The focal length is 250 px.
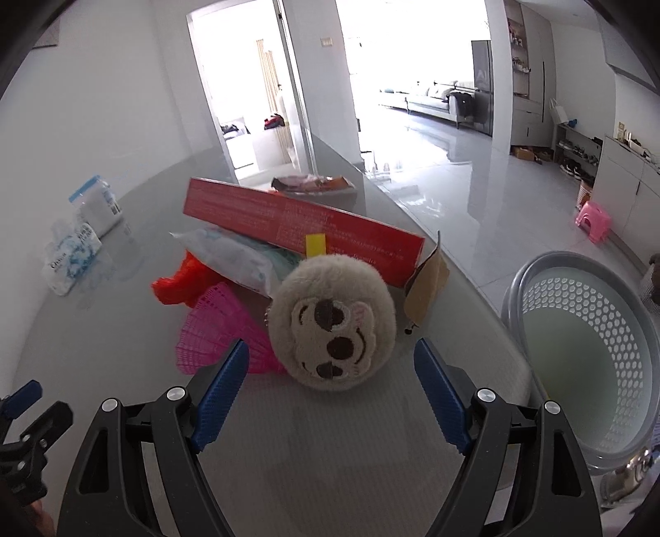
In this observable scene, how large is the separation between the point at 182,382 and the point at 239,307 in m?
0.082

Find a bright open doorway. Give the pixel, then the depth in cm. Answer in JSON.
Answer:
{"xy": [243, 103], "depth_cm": 362.1}

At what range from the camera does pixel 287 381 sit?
0.515 feet

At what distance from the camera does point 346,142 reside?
2.097 meters

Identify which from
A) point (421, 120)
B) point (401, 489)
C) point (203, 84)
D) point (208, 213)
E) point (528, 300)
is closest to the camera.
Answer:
point (401, 489)

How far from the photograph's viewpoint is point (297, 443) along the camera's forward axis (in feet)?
0.416

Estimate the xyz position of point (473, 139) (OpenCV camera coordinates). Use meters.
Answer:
(2.141, -2.154, 2.936)

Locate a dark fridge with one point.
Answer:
(482, 83)

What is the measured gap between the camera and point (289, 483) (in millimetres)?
109

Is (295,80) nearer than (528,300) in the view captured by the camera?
No

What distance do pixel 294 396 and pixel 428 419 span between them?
0.274ft

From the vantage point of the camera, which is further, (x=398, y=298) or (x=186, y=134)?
(x=186, y=134)

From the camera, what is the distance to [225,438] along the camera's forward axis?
0.131m

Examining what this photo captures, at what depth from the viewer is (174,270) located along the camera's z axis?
10.73 inches

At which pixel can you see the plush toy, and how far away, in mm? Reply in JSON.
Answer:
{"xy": [332, 321], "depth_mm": 116}

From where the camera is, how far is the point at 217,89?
3238 millimetres

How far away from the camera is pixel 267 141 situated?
2.348 ft

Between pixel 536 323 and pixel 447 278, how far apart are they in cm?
22.6

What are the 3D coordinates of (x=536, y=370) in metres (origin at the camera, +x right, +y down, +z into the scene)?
(0.156, 0.067, 0.138)

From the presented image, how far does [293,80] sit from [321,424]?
8.117 feet

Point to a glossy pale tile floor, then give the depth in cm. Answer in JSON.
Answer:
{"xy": [474, 186], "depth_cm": 186.6}

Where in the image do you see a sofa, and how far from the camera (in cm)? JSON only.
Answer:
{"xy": [429, 101], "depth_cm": 365.0}
